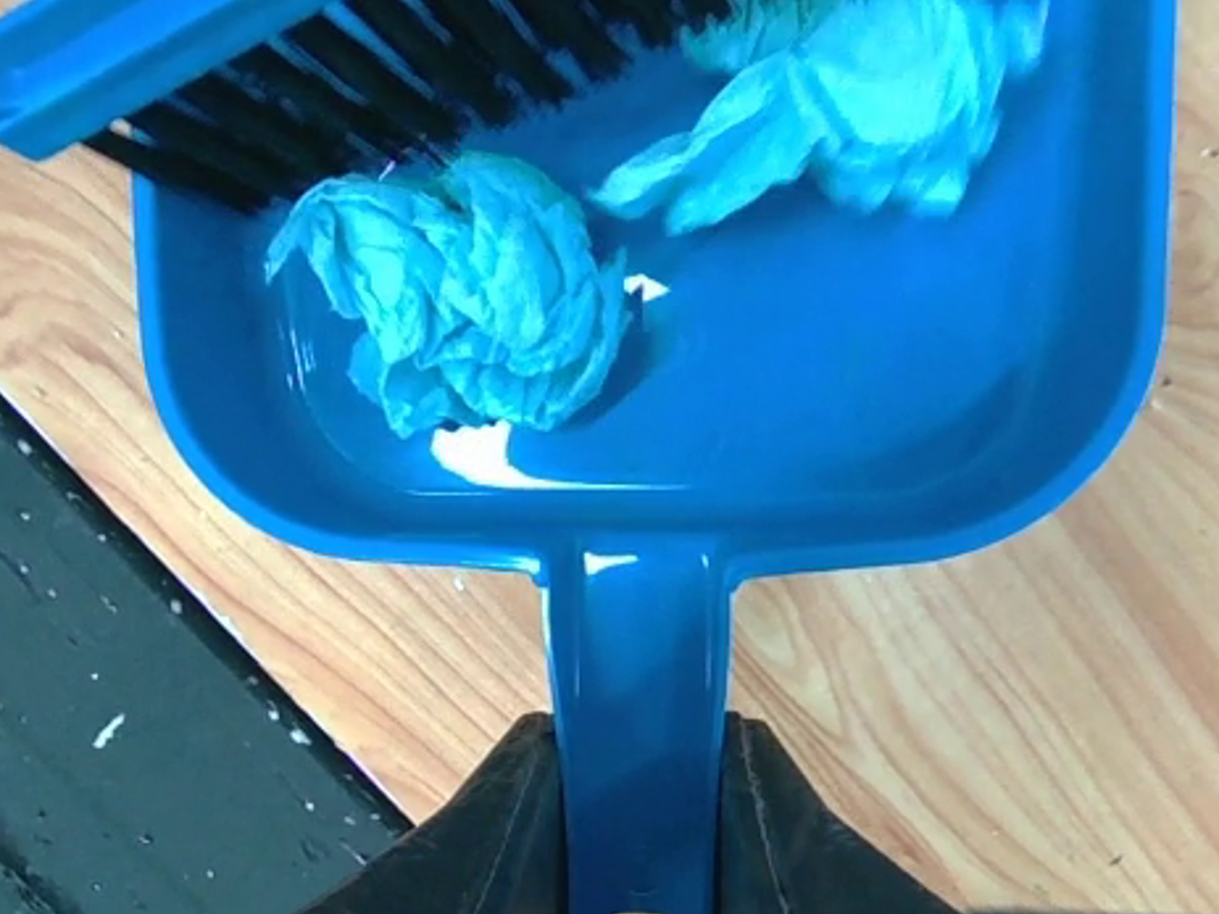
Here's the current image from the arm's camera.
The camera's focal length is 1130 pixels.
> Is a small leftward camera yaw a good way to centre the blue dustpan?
no
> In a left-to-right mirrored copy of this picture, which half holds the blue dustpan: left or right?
left
